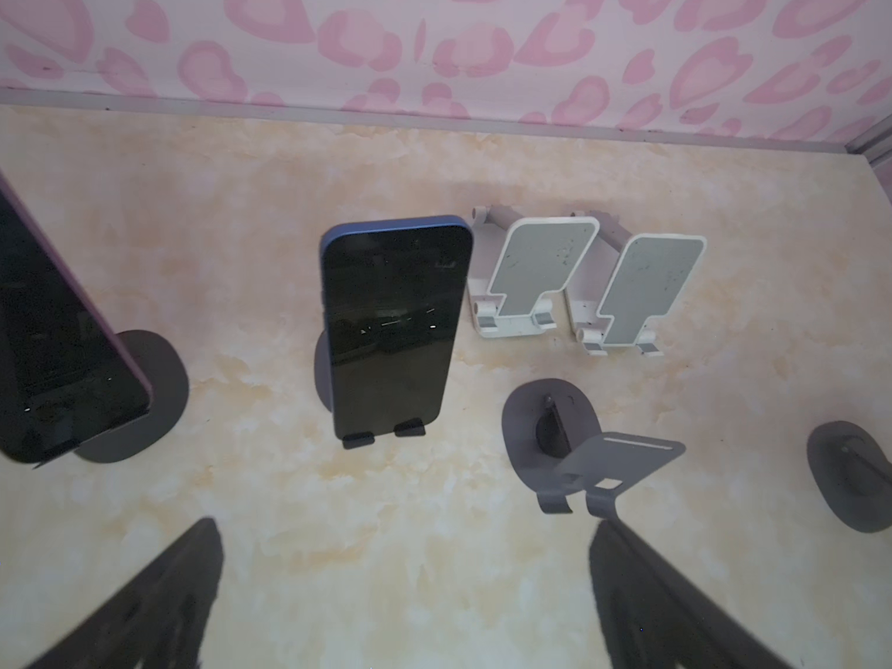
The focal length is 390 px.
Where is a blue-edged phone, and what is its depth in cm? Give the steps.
Pixel: (392, 330)
Edges: (323, 329), (455, 333)
Size in pixels = √((455 - 323)² + (333 - 329)²) = 132 px
Physical size ≈ 7.1 cm
Distance = focal length × physical size / size in pixels = 390 × 7.1 / 132 = 21.0 cm
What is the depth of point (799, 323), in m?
0.386
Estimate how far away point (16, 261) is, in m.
0.173
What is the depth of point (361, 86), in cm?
39.2
